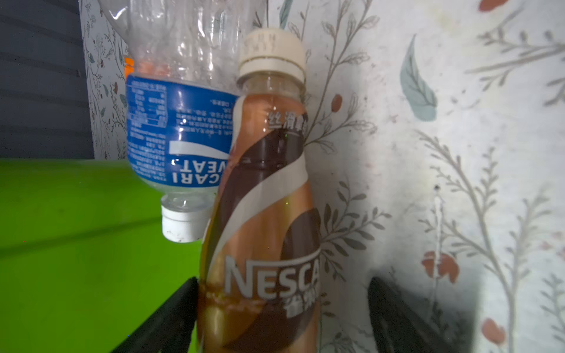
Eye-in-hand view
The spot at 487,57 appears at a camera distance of 68 mm.
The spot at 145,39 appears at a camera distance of 90 mm.
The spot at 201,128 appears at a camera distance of 94 mm.
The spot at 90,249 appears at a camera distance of 122 mm.
